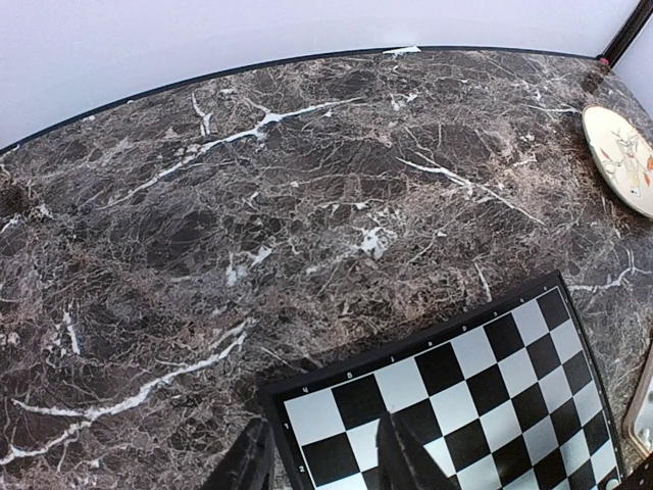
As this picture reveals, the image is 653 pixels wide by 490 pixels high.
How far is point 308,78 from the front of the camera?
0.367m

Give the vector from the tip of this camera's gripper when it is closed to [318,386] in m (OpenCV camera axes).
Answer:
(-0.002, 0.040, 0.132)

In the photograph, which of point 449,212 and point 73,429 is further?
point 449,212

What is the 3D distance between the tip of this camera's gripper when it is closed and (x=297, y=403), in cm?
13.7

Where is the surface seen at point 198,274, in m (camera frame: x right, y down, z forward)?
(-0.094, 0.022, 0.267)

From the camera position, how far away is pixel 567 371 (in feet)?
0.771

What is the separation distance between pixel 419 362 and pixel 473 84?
0.359m

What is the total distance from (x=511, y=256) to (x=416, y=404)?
0.549 feet

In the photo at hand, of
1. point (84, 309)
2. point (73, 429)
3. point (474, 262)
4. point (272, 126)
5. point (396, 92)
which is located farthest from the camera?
point (396, 92)

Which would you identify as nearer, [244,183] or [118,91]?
[244,183]

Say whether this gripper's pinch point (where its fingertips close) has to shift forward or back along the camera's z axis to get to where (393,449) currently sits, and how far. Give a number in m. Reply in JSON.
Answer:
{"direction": "back", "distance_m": 0.020}

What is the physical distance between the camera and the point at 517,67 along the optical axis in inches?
16.83

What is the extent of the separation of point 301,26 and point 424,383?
0.394 m

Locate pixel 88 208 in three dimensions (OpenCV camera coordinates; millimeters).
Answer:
(-217, -36, 282)

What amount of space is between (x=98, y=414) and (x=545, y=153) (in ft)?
1.734

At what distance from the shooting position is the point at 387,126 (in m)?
0.344

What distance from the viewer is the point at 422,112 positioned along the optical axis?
358 millimetres

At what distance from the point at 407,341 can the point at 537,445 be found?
14.5cm

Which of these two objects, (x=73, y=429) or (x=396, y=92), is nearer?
(x=73, y=429)

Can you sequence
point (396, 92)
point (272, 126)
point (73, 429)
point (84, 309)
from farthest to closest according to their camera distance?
point (396, 92) → point (272, 126) → point (84, 309) → point (73, 429)

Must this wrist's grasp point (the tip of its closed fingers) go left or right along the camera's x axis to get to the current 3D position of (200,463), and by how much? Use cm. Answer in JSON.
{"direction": "left", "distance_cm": 8.6}

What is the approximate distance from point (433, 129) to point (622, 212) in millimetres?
286

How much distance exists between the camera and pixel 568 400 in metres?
0.224

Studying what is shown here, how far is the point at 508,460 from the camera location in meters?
0.204

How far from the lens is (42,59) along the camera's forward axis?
0.846ft

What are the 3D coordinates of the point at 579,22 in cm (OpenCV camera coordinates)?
(49.5, -42.3, 43.8)

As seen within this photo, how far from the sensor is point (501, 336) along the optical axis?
24.5 cm
